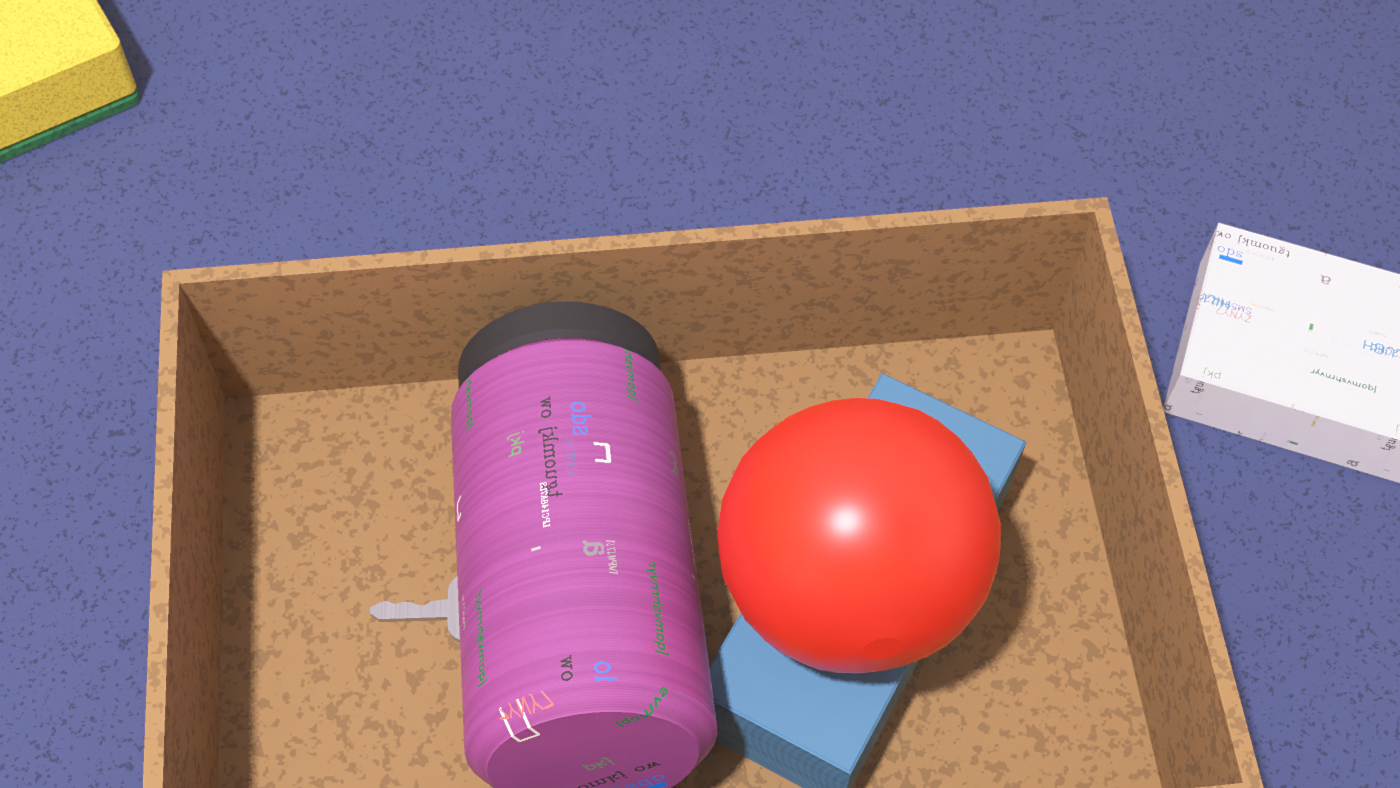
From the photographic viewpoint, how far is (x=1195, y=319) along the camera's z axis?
0.64m

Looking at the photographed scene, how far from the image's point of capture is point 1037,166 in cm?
70.3

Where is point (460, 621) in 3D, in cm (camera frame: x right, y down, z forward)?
(-7.0, 6.6, 54.5)

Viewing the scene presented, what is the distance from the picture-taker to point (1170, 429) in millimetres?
648

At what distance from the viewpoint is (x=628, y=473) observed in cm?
54.9

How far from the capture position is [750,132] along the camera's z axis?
70.8cm

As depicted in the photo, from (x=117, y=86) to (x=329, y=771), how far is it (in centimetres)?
27.7

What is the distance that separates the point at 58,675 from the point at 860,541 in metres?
0.27

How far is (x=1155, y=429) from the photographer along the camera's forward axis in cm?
56.2

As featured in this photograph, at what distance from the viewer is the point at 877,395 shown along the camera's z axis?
1.998 feet

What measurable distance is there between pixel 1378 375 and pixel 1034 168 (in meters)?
0.15

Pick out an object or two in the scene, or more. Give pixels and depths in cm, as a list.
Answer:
- jar [575, 558]: 52.5 cm

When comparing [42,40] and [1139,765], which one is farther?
[42,40]

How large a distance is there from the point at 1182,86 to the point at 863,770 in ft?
1.00

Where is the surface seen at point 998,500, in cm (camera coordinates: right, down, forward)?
(9.6, 3.4, 60.5)

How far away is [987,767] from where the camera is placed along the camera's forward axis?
58.3 centimetres

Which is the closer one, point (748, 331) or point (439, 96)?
point (748, 331)
